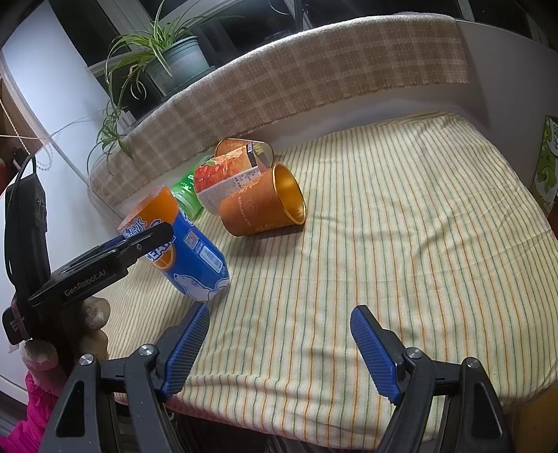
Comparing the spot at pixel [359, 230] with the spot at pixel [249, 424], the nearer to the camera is the spot at pixel [249, 424].
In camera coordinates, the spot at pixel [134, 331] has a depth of 26.5 cm.
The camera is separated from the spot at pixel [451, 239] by 15.8 cm.
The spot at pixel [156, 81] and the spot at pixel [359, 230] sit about 53.7 cm from each other.
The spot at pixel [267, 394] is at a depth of 14.8 cm.
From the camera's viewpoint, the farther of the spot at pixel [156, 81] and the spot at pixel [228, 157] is the spot at pixel [156, 81].
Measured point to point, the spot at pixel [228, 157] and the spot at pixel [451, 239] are 26.9 cm apart.
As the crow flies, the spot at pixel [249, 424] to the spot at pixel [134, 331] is 23.4 cm.
